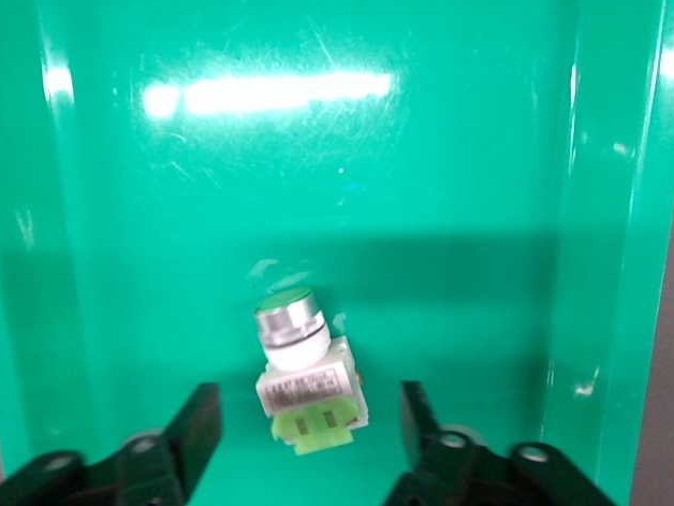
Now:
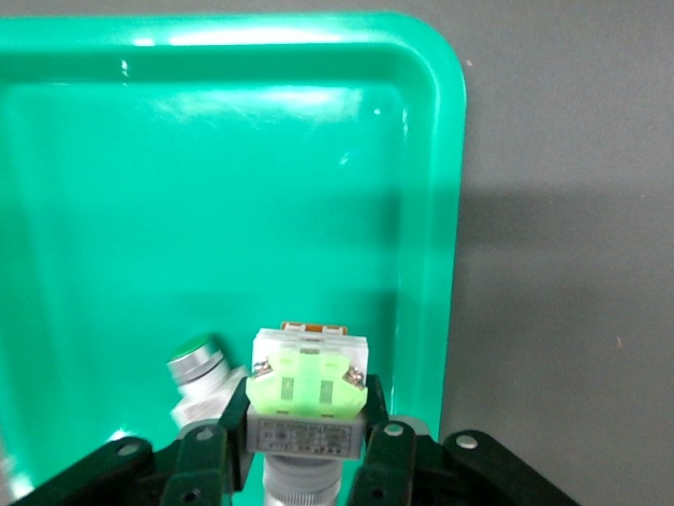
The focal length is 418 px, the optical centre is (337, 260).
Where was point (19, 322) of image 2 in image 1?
[28, 276]
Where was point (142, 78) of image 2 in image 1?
out of view
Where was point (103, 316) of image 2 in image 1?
[144, 271]
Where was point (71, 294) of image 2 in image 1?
[100, 240]
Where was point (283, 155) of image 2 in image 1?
[413, 27]
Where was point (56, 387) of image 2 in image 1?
[71, 376]
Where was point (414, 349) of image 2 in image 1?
[609, 291]
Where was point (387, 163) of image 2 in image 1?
[558, 35]
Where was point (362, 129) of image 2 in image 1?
out of view
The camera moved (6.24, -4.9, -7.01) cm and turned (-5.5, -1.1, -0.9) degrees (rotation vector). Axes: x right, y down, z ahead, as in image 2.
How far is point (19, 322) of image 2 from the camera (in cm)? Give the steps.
In image 1: (28, 276)
Lens distortion: small
With the camera's turn undone = (28, 276) rotated by (5.5, 1.1, 0.9) degrees = (40, 231)
Parallax in y = 231 - 322 = -91 px
Pixels from centre = 231 - 260 = -29 px
Depth = (focal length * move down - pixels from centre * move ahead) / parallax = (418 * (-4.9) - (-29) * (-7.01)) / (-91) = (-2048.2 - 203.29) / (-91) = -2251.49 / (-91) = 24.7 cm
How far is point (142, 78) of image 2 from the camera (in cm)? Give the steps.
In image 1: out of view, so can't triangulate
Depth ~ 21.3 cm
